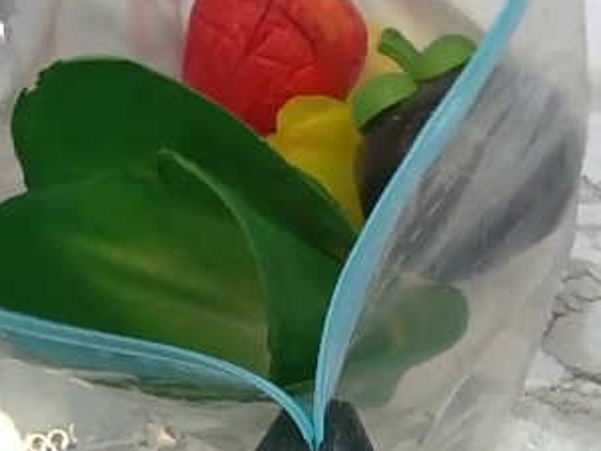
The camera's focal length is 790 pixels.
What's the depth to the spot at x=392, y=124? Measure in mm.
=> About 212 mm from the camera.
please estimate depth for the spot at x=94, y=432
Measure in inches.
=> That's 14 in.
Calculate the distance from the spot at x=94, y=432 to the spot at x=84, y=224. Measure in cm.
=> Approximately 23 cm.
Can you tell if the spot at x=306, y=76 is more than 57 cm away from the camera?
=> Nope
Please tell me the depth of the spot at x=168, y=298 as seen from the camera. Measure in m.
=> 0.16 m or so.
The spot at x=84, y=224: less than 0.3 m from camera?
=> Yep
